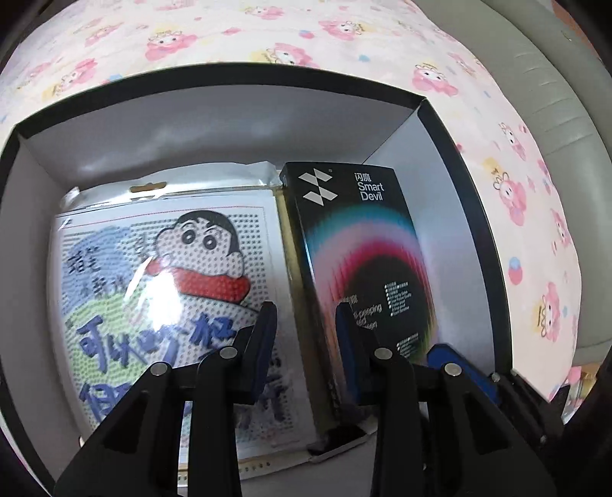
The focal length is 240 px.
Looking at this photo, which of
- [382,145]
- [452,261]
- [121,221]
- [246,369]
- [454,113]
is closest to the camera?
[246,369]

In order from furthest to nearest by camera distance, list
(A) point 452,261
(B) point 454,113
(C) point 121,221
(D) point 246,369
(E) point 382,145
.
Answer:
1. (B) point 454,113
2. (E) point 382,145
3. (A) point 452,261
4. (C) point 121,221
5. (D) point 246,369

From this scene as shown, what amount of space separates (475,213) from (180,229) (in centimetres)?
18.9

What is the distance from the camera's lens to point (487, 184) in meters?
0.223

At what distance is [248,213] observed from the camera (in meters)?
0.148

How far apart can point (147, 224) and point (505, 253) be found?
1.110 feet

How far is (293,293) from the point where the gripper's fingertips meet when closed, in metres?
0.015

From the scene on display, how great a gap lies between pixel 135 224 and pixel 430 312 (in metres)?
0.219

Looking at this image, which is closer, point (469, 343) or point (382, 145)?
point (469, 343)

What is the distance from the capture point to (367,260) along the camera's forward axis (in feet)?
0.495

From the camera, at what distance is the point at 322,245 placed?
0.144 m

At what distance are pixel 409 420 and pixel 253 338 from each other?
0.065 m

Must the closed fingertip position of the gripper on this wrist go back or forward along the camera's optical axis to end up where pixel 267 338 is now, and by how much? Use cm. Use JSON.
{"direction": "back", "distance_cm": 3.8}

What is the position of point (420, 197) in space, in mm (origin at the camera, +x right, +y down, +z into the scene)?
(90, -41, 165)

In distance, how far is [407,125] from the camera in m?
0.160

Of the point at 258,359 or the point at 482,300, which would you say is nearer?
the point at 258,359

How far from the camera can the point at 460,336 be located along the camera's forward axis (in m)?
0.139

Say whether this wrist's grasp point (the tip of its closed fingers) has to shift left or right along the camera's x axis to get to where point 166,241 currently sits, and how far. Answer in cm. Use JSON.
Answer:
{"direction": "left", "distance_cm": 8.5}

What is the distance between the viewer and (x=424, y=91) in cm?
26.0

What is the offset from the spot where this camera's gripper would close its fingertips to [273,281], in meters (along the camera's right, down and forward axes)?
(-0.019, -0.015, 0.009)

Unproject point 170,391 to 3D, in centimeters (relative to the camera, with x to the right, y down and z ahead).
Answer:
(-4.5, 4.7, 5.8)

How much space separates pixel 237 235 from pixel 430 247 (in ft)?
0.461

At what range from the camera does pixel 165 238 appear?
0.416 ft

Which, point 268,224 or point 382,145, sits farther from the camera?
point 382,145

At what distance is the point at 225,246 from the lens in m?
0.138

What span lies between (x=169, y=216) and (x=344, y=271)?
116 millimetres

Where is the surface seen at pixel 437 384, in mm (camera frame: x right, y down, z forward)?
(45, 46, 61)
